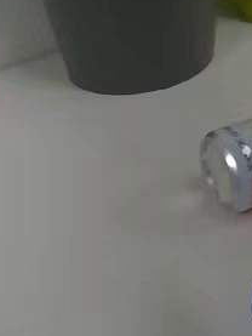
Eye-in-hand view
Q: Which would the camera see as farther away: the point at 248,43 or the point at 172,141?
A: The point at 248,43.
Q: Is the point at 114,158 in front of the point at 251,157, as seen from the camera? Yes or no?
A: no
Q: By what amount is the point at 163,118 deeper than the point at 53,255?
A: Around 4.6 inches deeper.
